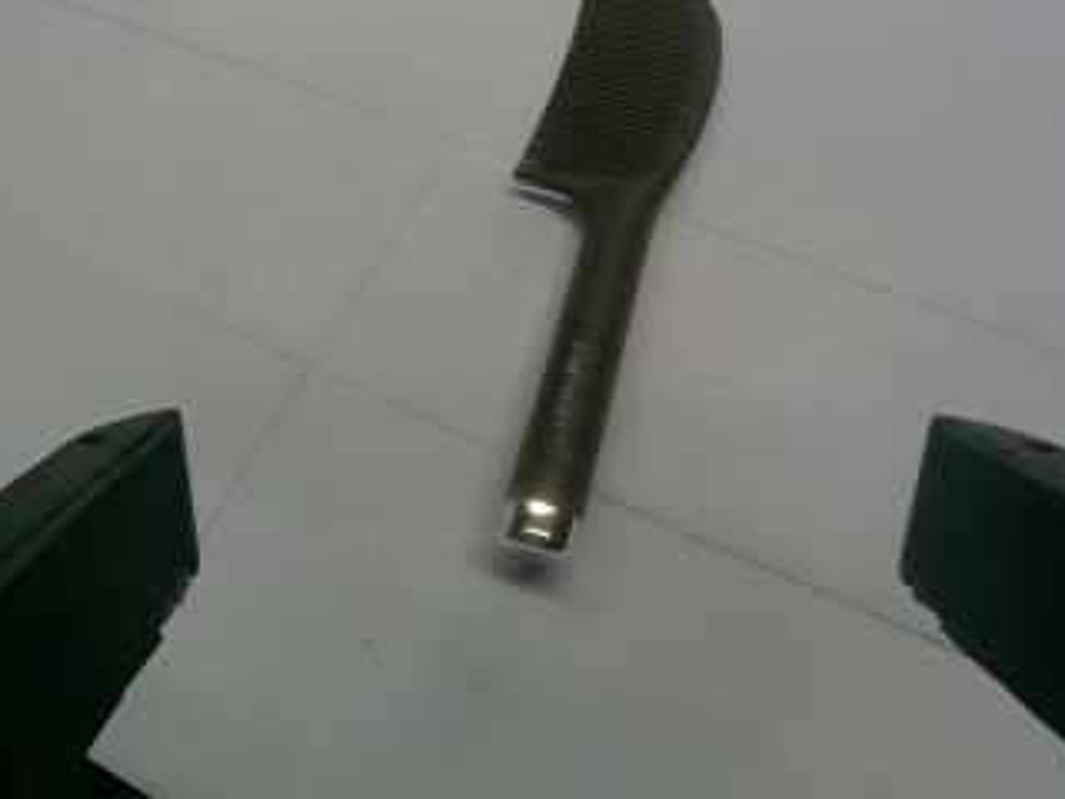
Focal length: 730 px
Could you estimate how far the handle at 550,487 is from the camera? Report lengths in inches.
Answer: 6.7in.
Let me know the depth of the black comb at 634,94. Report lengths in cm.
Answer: About 23.8cm from the camera.
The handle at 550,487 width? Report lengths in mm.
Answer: My estimate is 18mm.
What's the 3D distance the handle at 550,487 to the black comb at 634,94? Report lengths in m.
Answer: Around 0.143m.
